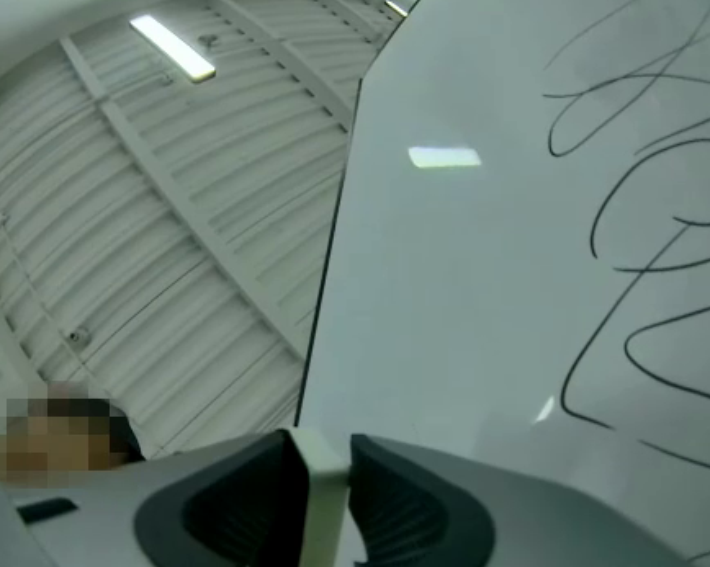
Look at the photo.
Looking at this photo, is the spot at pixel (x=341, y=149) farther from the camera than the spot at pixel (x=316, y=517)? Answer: yes
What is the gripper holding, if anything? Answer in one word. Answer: Unclear
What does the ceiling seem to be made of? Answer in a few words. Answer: Ribbed, painted metal
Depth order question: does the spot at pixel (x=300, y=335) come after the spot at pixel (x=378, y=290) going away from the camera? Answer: yes
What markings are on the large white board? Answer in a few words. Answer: Black, looping handwritten lines
